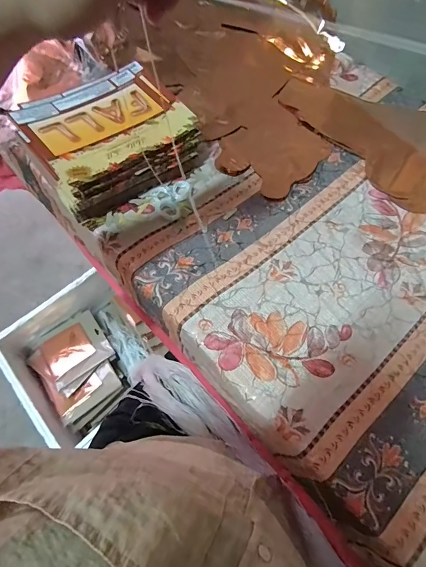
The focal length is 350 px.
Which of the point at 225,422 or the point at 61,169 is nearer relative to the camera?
the point at 61,169

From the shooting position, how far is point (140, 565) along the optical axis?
188 mm

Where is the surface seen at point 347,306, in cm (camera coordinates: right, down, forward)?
(17.1, 2.8, 43.9)

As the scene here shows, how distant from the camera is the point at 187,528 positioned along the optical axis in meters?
0.220

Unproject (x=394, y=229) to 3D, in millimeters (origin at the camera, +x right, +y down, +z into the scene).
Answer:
(261, -77, 491)

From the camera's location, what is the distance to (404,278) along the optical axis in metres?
0.458

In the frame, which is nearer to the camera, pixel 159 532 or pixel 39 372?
pixel 159 532

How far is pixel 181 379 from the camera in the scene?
1.790ft

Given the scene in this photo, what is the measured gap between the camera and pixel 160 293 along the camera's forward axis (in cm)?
42.9

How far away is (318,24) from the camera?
0.647 m

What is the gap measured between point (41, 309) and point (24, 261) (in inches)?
17.64

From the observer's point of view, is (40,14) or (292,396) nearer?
(40,14)

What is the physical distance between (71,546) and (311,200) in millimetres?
475

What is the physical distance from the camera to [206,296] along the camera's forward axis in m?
0.431

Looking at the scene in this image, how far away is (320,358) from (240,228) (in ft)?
0.663

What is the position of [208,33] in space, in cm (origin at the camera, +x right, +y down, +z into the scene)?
(-0.9, -45.1, 61.0)

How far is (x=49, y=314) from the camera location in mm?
924

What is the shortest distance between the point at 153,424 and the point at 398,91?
69.7cm

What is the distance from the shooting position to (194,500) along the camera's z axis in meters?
0.240

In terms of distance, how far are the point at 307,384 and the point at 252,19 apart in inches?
25.57

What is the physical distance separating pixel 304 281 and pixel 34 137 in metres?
0.401

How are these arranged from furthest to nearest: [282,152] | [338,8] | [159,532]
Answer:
1. [338,8]
2. [282,152]
3. [159,532]

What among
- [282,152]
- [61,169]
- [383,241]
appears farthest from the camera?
[282,152]
